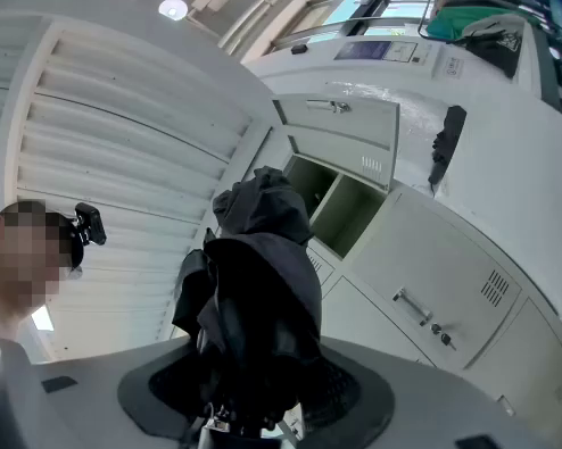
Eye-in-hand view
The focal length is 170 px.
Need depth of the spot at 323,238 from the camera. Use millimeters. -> roughly 796 mm
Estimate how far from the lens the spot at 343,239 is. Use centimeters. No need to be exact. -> roughly 92 cm
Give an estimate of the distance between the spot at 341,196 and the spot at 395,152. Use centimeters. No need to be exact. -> roughly 33 cm
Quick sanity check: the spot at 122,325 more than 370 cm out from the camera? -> no
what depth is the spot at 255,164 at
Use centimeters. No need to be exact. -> roughly 164 cm
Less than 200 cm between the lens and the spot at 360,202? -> yes
